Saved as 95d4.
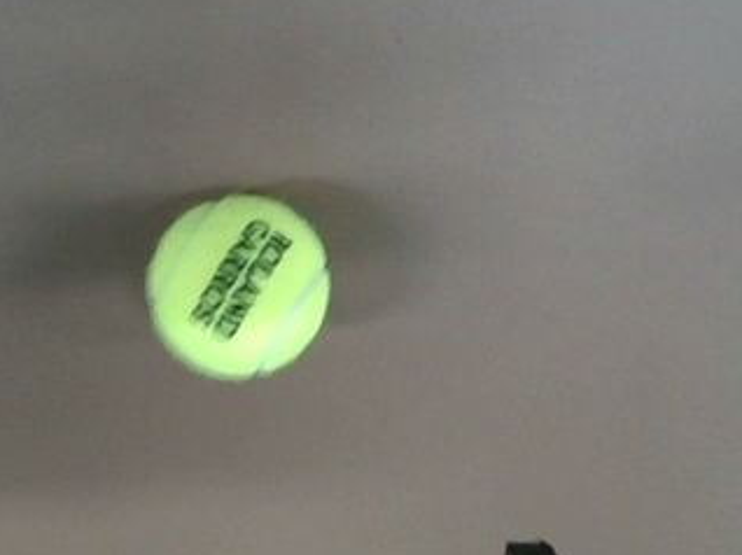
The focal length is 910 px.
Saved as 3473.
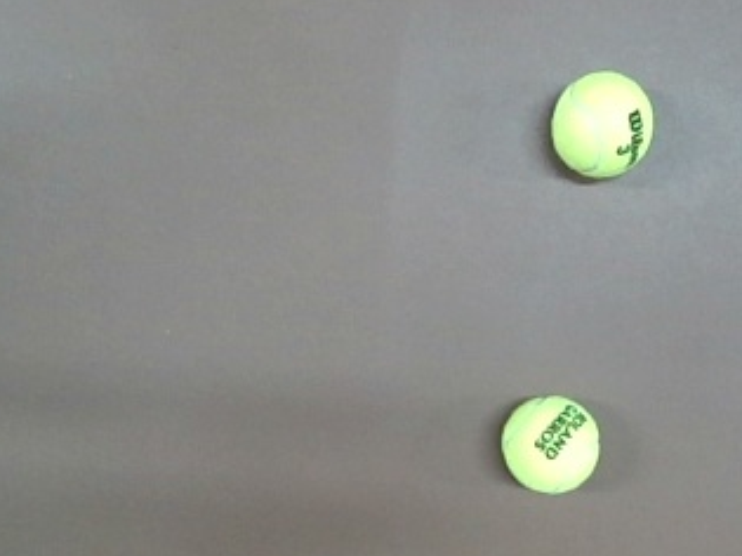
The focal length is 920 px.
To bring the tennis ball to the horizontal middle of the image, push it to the left.
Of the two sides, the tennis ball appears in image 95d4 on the left.
